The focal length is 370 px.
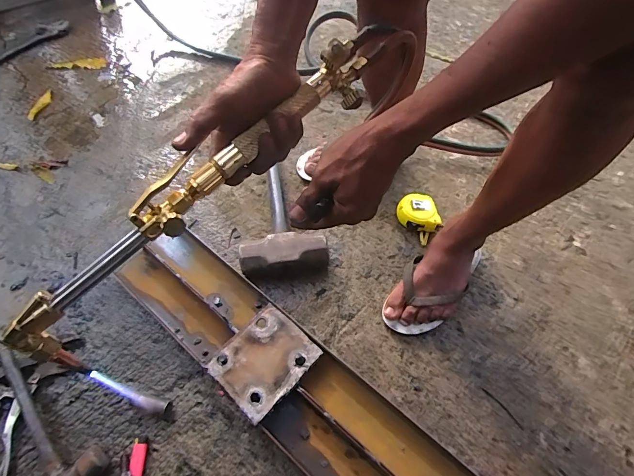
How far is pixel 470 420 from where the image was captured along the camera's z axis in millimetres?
569

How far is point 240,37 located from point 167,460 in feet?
3.439

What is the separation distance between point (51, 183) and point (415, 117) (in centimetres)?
81.5

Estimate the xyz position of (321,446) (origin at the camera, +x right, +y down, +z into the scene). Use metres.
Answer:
(0.005, 0.300, 0.537)

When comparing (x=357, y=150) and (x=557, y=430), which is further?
(x=557, y=430)

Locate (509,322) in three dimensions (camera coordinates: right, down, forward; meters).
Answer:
(0.327, 0.143, 0.656)

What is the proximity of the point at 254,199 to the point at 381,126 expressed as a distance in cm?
48.7

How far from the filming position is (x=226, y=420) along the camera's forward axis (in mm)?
557

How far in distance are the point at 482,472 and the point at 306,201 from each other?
0.469m

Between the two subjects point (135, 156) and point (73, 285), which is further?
point (135, 156)

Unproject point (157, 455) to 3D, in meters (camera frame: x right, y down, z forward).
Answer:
(-0.232, 0.314, 0.528)

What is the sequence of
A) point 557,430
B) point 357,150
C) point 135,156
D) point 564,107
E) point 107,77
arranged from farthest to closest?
point 107,77, point 135,156, point 557,430, point 564,107, point 357,150

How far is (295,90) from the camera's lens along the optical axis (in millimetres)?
384

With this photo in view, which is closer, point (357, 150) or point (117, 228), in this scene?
point (357, 150)

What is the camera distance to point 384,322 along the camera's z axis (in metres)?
0.640

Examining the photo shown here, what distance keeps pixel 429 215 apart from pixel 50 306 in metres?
0.624

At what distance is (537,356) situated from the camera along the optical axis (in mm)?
630

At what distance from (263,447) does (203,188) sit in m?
0.394

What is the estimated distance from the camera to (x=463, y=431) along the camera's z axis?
56.2cm

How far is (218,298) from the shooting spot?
652mm

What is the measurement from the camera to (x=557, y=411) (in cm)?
58.2

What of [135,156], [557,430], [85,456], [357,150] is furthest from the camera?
[135,156]

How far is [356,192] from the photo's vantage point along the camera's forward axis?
1.132 feet
